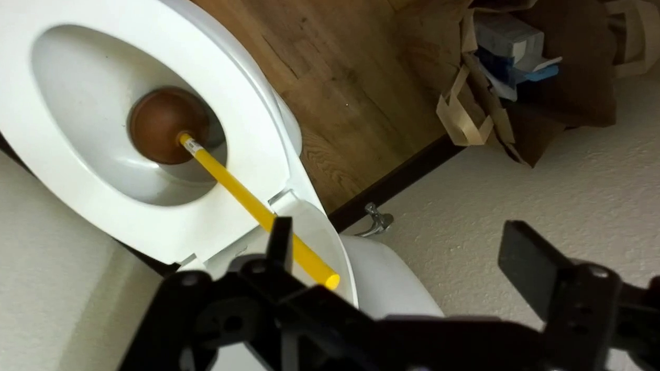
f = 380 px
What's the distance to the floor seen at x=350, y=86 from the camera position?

The depth of the floor seen at x=350, y=86 is 92.0 cm.

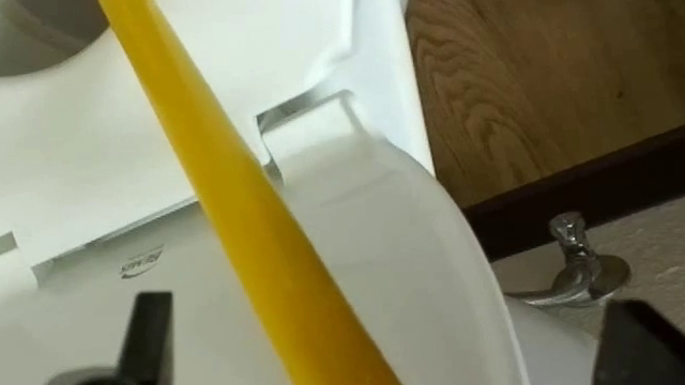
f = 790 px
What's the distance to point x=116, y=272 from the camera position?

The depth of point x=116, y=272 is 39.4 cm.

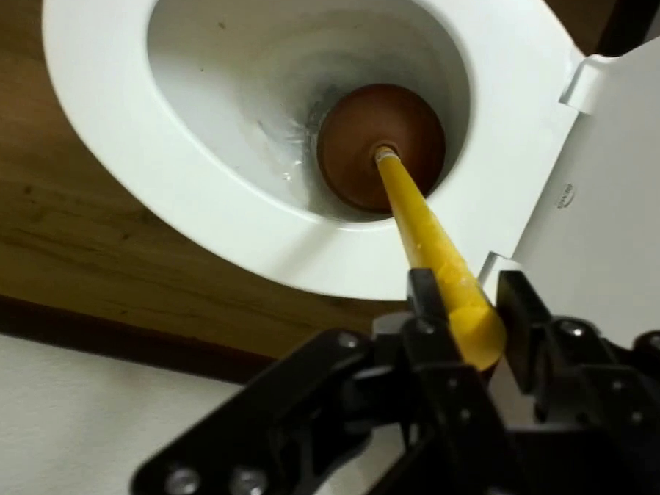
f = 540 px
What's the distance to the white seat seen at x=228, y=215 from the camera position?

The depth of the white seat seen at x=228, y=215 is 49.7 cm.

